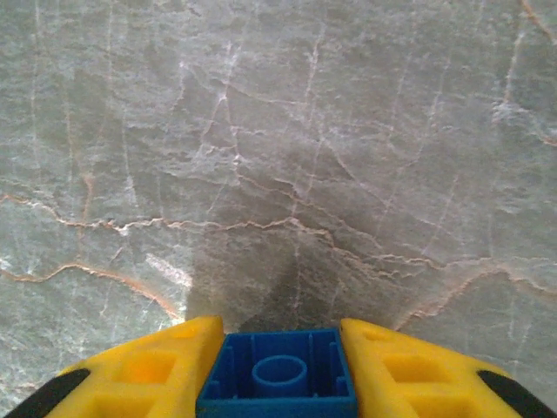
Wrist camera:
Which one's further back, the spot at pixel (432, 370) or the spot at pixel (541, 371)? The spot at pixel (541, 371)
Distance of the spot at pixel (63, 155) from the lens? About 0.098 meters
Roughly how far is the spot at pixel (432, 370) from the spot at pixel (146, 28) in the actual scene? About 0.111 meters
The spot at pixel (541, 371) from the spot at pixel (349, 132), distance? About 0.082 meters
